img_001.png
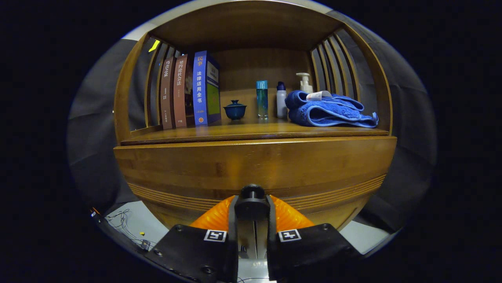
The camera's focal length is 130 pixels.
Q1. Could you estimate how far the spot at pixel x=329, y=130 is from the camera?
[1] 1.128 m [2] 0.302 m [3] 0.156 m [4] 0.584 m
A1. [3] 0.156 m

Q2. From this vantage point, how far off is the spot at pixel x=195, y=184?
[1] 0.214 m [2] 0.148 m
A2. [2] 0.148 m

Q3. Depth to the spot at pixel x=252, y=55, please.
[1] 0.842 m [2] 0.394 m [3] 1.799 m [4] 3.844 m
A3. [2] 0.394 m

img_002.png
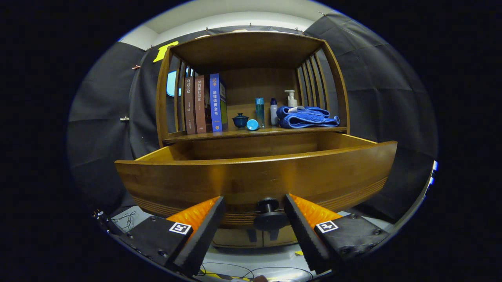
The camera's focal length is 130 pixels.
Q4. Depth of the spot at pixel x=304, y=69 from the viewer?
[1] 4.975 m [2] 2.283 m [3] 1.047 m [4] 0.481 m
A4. [4] 0.481 m

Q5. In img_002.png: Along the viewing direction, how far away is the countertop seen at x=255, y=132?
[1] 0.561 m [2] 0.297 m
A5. [2] 0.297 m

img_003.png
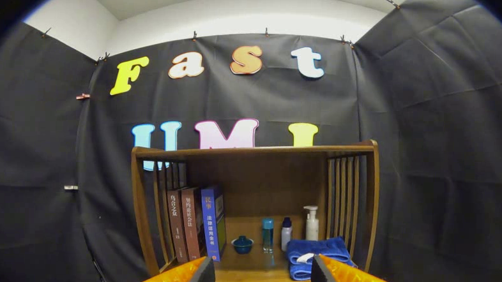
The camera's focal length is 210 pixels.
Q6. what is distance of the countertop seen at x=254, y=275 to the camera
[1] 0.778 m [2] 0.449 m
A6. [2] 0.449 m

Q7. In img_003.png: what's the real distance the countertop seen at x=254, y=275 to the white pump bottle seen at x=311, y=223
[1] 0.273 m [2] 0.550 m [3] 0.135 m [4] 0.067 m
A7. [1] 0.273 m

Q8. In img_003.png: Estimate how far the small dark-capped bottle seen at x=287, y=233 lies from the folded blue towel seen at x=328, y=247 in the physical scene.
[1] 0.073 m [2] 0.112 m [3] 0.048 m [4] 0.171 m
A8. [4] 0.171 m

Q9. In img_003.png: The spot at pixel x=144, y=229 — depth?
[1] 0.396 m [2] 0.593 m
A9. [1] 0.396 m

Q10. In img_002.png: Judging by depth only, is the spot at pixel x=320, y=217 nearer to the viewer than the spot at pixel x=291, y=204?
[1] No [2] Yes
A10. [2] Yes

